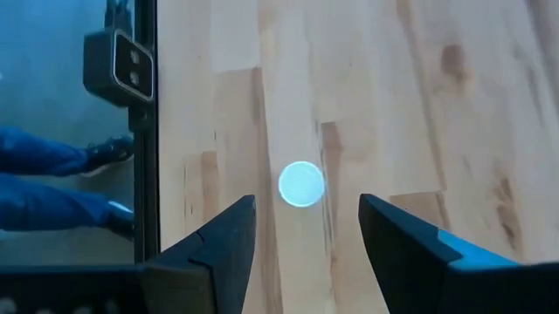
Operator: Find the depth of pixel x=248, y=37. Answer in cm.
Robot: 25.0 centimetres
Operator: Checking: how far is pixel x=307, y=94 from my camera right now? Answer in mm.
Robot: 235 millimetres
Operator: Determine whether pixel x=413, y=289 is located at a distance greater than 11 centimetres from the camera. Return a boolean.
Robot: false
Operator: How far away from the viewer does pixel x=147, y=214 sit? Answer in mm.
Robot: 232 millimetres
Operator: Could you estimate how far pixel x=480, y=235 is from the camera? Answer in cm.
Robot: 20.3 centimetres
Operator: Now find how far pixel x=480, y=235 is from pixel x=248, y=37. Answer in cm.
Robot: 24.3 centimetres
